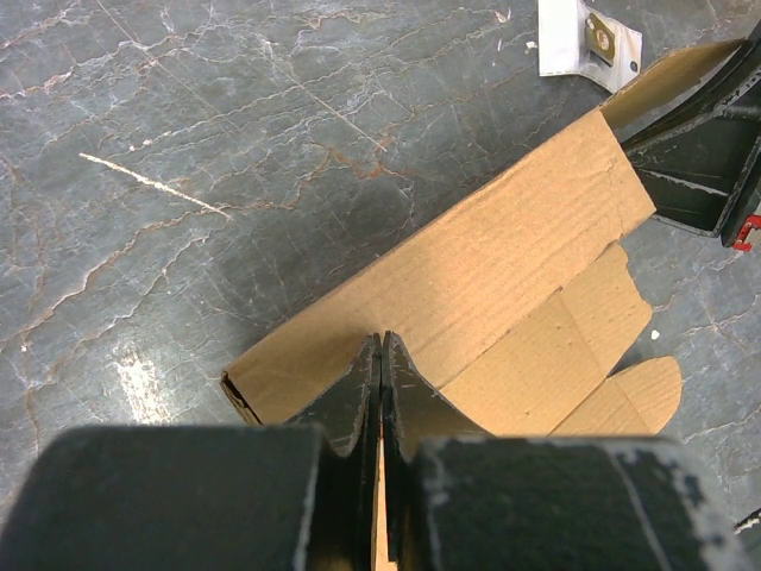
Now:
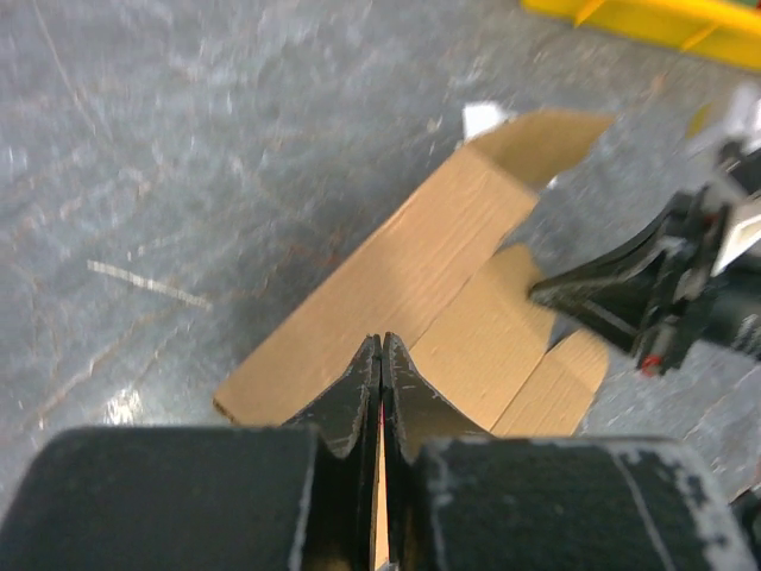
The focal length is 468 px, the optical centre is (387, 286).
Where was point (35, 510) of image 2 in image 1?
on the gripper
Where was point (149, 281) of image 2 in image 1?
[156, 183]
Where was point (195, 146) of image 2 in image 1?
[215, 17]
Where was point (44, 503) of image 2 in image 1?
on the gripper
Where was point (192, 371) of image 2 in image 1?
[207, 294]
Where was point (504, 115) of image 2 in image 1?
[587, 11]
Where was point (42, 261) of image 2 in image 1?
[21, 145]
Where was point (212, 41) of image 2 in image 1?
out of view
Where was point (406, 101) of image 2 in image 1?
out of view
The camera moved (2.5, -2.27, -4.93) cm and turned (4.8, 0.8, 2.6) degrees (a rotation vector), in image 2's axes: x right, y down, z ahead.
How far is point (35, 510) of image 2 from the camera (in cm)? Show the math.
Match in image 1: it moves with the camera, so can't triangulate
Depth ≈ 3.0 cm
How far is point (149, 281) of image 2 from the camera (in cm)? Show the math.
Match in image 1: (156, 183)
Lens distortion: small
Corrected for the turn = (156, 183) rotated by (-4.8, -0.8, -2.6) degrees = (148, 233)
Parallax in y = 233 − 281 = -48 px
Pixels from centre = 233 − 286 = -53 px
Depth = (focal length × move down − pixels from centre × move ahead) / parallax = (468 × (-2.27) − (-53) × (-4.93)) / (-48) = (-1062.36 − 261.29) / (-48) = -1323.65 / (-48) = 27.6 cm
